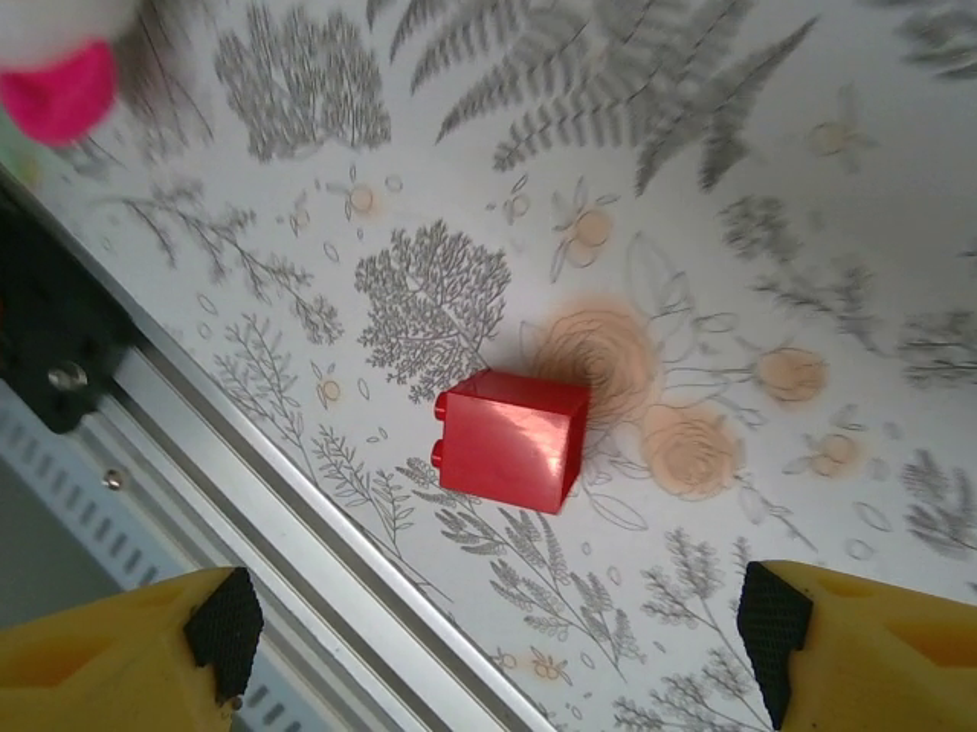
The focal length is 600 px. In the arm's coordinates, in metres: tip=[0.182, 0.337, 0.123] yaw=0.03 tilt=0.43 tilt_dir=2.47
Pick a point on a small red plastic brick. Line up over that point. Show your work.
Small red plastic brick: at (510, 441)
Spot straight below the gripper: (606, 421)
Offset right in the picture ~ -0.023 m
Offset up in the picture ~ 0.001 m
Picture right, in the arm's axes = (cos(yaw), sin(yaw)) = (cos(0.03), sin(0.03)) = (1.000, 0.030)
Picture up, in the arm's axes = (-sin(yaw), cos(yaw)) = (-0.030, 1.000)
Move = offset right * picture right + offset up * picture up = -0.023 * (1.000, 0.030) + 0.001 * (-0.030, 1.000) = (-0.023, 0.000) m
New position = tip + move = (0.182, 0.337) + (-0.023, 0.000) = (0.159, 0.337) m
Length of the move = sqrt((-0.023)**2 + 0.000**2) = 0.023 m
Lined up already (within 0.02 m)? 0.023 >= 0.02, so no
